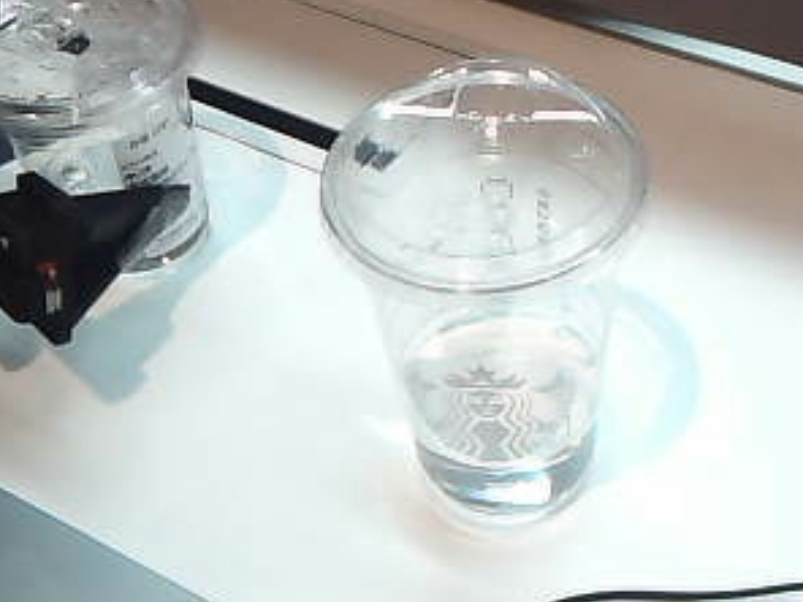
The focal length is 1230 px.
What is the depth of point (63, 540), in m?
0.428
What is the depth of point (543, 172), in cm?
35.4
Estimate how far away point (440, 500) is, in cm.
45.3
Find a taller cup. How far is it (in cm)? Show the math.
Position in the image: (484, 191)
Endpoints: (382, 335), (627, 237)
Apparent span = sqrt((627 - 382)^2 + (335 - 237)^2) = 264 px
Real span ≈ 8.0 cm
Depth = focal length * real span / apparent span = 1230 * 8.0 / 264 = 37.3 cm
